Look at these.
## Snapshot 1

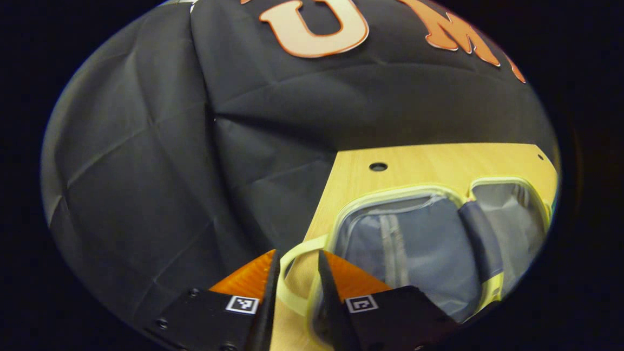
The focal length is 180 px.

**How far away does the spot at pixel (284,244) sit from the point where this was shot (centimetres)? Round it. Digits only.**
77

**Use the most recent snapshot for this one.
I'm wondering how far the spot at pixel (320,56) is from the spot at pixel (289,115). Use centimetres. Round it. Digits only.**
25

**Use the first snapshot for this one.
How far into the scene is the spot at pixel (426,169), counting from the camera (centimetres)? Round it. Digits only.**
39

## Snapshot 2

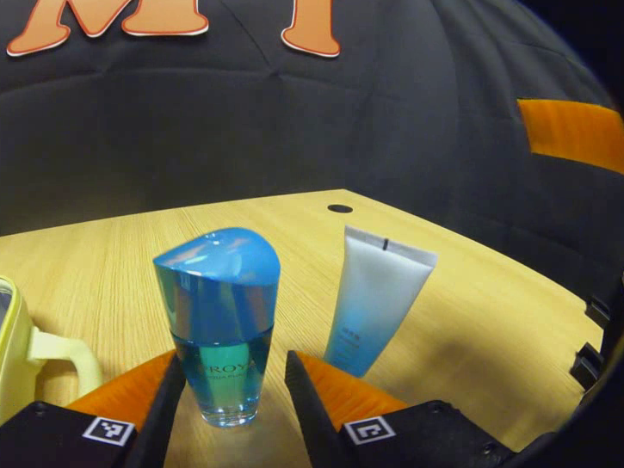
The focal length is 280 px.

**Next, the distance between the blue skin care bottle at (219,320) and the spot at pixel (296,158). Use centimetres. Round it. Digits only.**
60

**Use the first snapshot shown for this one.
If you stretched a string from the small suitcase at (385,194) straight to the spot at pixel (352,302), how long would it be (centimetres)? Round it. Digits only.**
22

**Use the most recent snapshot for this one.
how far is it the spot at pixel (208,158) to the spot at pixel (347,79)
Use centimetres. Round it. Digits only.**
43

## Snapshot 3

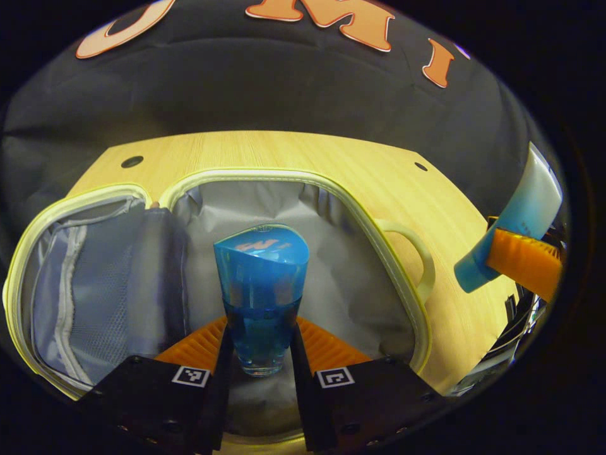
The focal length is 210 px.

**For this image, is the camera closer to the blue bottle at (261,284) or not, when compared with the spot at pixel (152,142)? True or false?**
true

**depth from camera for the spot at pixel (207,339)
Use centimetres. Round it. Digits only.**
9

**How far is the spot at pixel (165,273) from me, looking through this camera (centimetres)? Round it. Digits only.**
13

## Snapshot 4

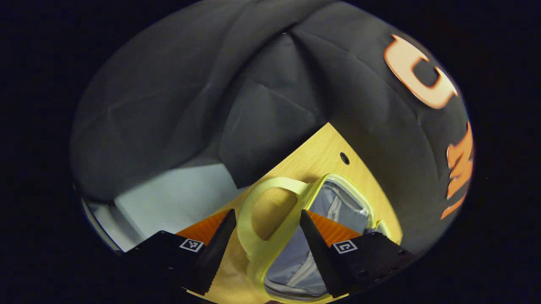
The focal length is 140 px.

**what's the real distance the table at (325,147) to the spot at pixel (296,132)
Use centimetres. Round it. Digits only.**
25

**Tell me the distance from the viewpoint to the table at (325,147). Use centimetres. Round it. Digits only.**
48

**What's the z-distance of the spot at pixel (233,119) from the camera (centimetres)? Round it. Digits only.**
73

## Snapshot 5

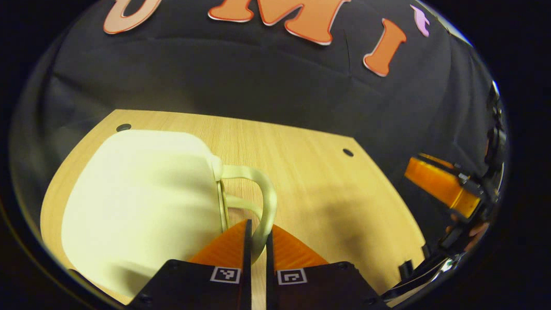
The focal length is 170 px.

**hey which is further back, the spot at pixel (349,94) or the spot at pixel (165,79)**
spot at pixel (349,94)

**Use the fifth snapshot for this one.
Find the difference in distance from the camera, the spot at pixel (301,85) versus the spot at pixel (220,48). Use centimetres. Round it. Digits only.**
15

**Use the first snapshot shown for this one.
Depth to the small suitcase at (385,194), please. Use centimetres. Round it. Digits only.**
26

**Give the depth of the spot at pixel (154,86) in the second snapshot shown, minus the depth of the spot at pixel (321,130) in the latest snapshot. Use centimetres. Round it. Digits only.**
-32

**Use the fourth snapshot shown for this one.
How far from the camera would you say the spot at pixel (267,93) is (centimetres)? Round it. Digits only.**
62

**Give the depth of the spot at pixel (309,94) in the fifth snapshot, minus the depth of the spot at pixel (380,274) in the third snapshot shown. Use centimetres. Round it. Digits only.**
35

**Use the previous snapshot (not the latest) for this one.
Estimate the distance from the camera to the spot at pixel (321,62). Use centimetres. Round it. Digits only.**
40

